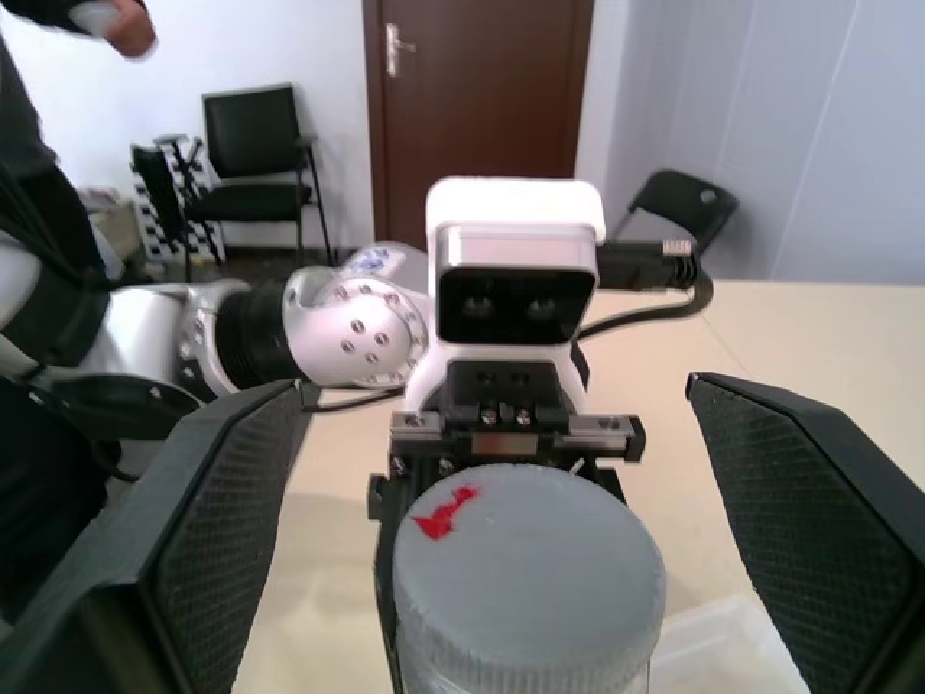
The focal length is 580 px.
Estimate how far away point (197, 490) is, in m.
0.06
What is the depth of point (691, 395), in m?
0.10
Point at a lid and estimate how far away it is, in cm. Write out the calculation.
Position in the image: (526, 566)
Edge pixels: (392, 579), (665, 579)
Size in the image = 665 − 392 = 273 px
True size ≈ 4.6 cm
Depth = focal length × true size / size in the image = 580 × 4.6 / 273 = 9.8 cm
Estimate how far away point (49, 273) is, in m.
0.26
